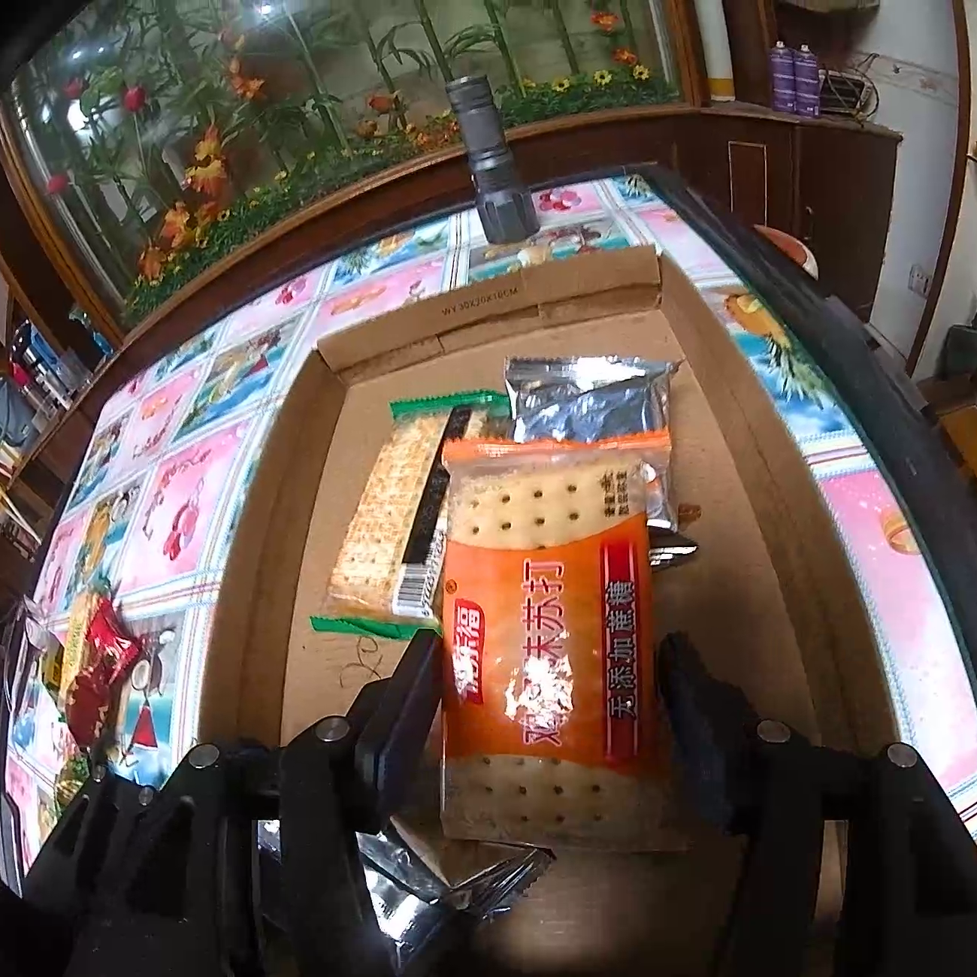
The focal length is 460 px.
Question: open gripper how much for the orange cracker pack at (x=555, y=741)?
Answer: about 2.1 in

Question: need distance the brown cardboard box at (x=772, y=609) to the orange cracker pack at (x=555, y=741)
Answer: about 3.4 in

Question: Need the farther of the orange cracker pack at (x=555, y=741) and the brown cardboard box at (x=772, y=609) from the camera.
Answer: the brown cardboard box

